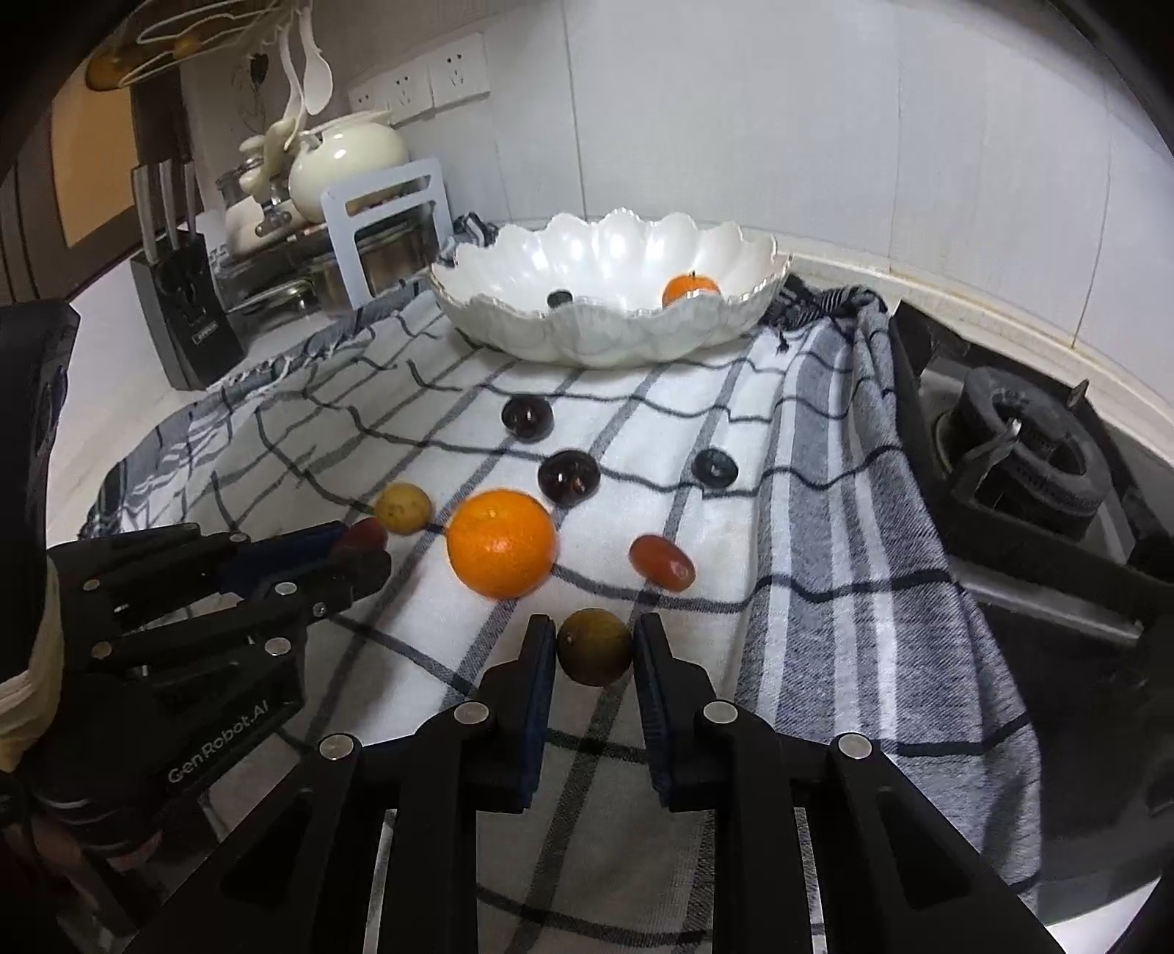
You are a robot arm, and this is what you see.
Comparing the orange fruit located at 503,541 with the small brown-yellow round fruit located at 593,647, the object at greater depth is the orange fruit.
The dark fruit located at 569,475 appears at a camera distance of 7.9 inches.
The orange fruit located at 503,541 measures 1.7 inches across.
